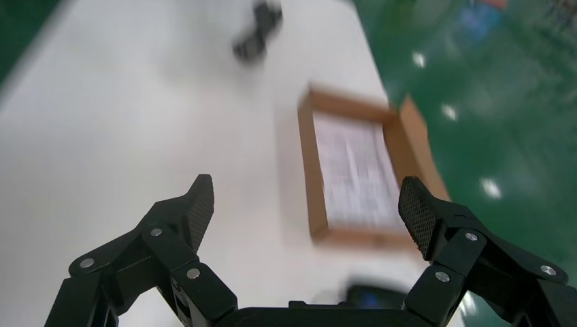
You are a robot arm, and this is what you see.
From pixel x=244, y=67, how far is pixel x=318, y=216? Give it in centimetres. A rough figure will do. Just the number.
30
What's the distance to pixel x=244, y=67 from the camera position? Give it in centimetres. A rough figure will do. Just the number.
53
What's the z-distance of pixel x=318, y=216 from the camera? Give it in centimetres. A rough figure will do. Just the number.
38
